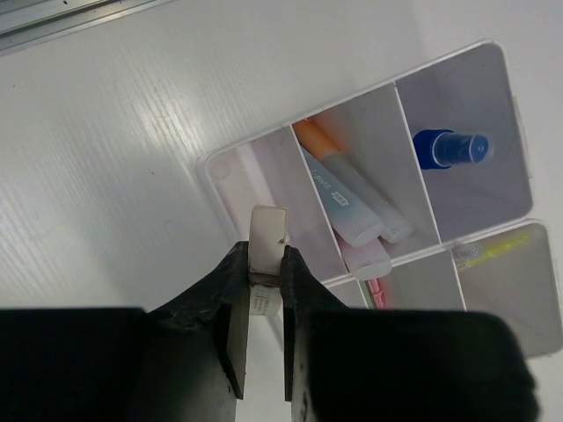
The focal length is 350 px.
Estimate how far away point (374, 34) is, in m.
0.28
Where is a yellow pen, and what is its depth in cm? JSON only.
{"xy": [491, 251], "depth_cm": 21.3}
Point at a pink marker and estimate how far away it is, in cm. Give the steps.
Position in the image: (369, 257)
Edges: (345, 260), (385, 249)
Span in pixels = √((385 − 345)² + (260 − 249)²) = 41 px
Real span ≈ 2.3 cm
Distance from the camera = focal length × real span ÷ span in pixels = 350 × 2.3 ÷ 41 = 19.6 cm
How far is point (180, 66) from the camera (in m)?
0.24
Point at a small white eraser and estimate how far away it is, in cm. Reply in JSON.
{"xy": [266, 233], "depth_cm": 13.2}
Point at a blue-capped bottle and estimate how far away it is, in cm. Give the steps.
Position in the image: (451, 148)
Edges: (450, 130), (450, 167)
Span in pixels = 167 − 130 = 37 px
Real span ≈ 1.9 cm
Distance from the camera = focal length × real span ÷ span in pixels = 350 × 1.9 ÷ 37 = 18.0 cm
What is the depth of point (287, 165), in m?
0.21
